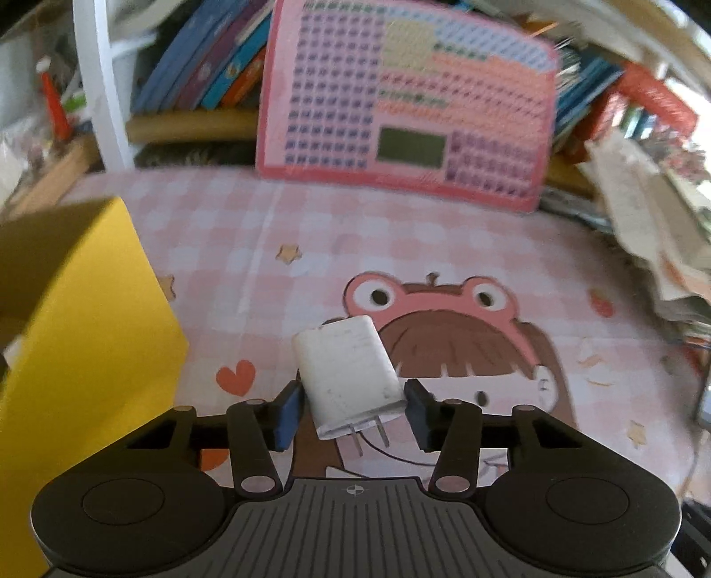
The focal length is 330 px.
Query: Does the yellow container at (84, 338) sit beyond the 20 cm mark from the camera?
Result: no
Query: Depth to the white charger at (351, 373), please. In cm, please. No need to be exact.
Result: 14 cm
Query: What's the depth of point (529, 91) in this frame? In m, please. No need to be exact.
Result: 0.27 m
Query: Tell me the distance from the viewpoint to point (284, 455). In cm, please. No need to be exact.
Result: 17 cm
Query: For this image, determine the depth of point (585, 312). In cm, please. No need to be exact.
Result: 25 cm
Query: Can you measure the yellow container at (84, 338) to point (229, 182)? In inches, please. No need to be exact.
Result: 12 in
